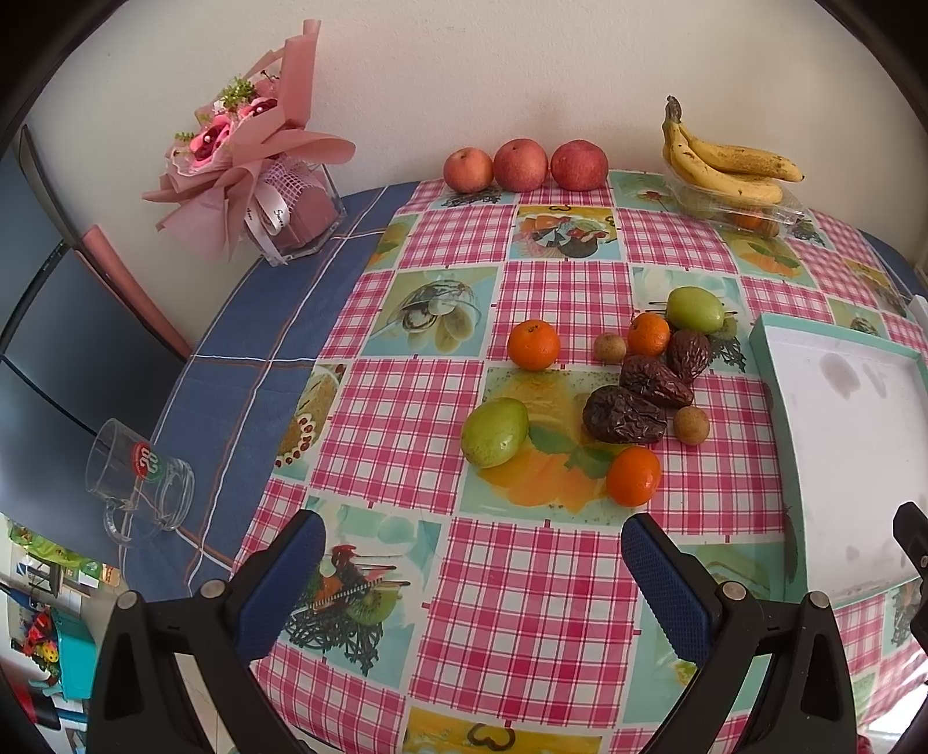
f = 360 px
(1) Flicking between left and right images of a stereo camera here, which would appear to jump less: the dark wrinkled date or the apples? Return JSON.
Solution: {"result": "the apples"}
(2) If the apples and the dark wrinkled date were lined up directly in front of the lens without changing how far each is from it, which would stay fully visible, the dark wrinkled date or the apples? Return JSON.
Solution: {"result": "the dark wrinkled date"}
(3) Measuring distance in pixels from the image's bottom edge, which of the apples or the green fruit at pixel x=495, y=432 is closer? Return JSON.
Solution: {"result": "the green fruit"}
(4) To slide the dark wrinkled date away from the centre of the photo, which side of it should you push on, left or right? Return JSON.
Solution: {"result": "left"}
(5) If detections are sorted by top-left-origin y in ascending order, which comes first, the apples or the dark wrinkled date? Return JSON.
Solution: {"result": "the apples"}
